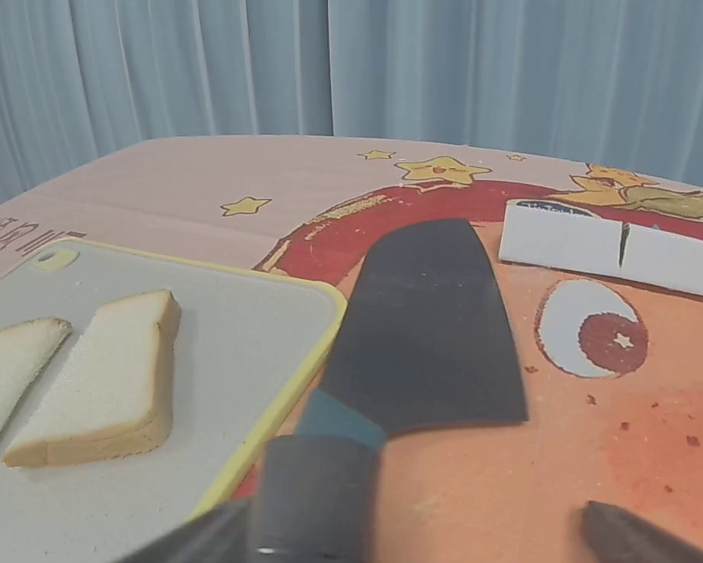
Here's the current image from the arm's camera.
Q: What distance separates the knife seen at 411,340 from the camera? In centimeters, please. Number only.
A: 14
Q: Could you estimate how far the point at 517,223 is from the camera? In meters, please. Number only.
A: 0.18
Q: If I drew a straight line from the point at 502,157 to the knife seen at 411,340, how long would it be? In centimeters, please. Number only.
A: 30
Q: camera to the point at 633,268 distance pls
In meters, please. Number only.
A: 0.16
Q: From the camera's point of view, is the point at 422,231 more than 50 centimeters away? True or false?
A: False.
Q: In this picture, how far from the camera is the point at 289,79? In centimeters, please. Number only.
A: 98
